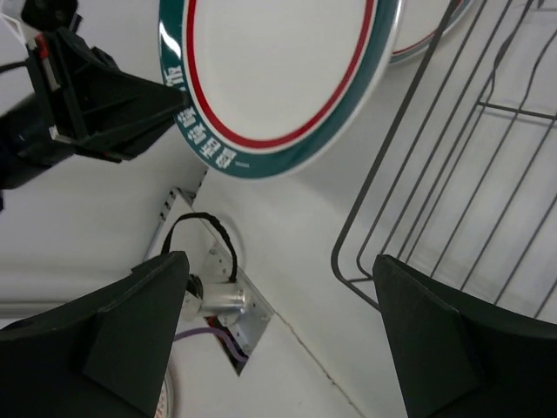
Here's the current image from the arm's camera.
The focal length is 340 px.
[request] Find the held plate. Give the pixel, then the depth in millimetres. Don't guess: give can't see it if it isn't shown.
[reply] [278, 70], 212 millimetres
